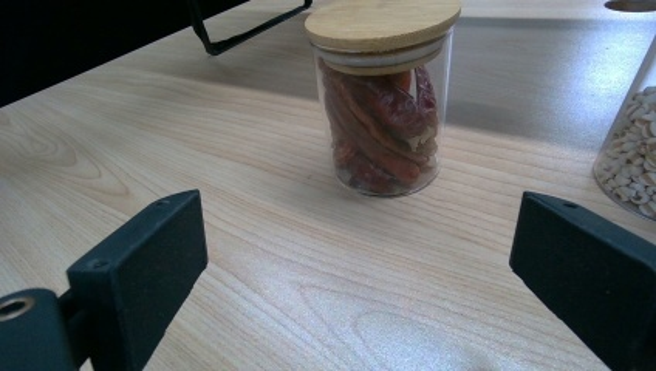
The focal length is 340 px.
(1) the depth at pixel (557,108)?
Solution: Maybe 22.3 cm.
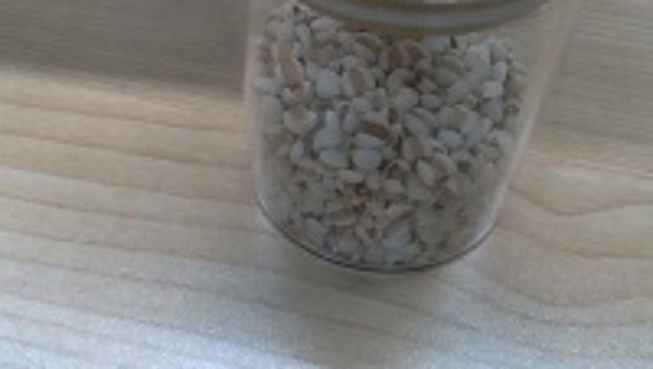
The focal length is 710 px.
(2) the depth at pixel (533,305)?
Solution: Maybe 18.0 cm.
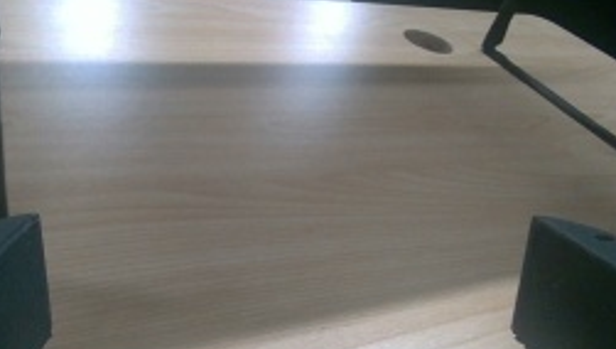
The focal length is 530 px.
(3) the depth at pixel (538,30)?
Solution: Maybe 65.3 cm.
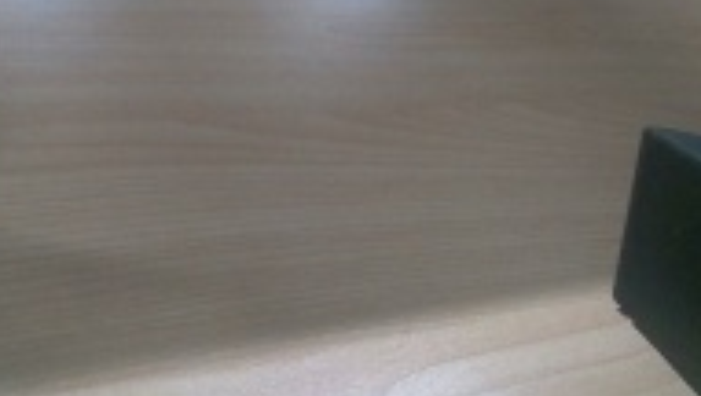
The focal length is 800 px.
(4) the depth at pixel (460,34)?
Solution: Maybe 37.2 cm.
